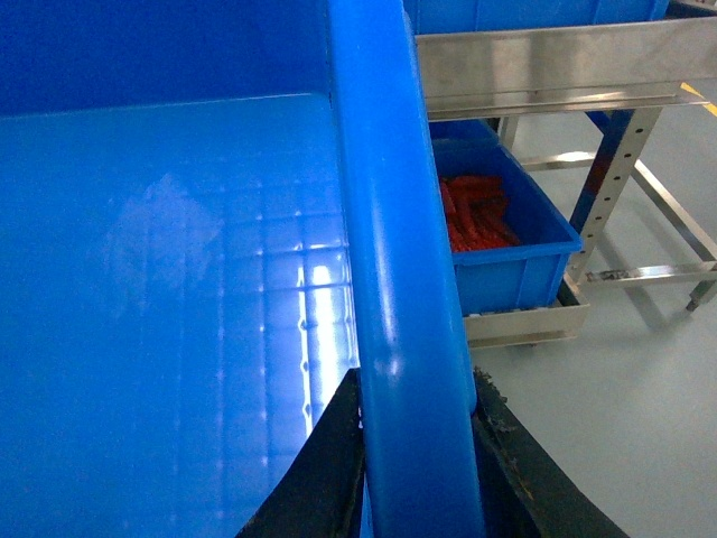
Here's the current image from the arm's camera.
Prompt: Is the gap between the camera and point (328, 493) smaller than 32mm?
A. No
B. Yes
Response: A

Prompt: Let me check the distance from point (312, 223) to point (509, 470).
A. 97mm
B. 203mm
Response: B

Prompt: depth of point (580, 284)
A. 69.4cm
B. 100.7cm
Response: B

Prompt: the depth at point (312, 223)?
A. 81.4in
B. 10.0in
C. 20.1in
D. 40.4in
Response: B

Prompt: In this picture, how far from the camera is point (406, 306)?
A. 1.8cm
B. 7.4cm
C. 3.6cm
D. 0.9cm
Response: B

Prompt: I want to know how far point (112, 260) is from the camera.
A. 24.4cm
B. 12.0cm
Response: A

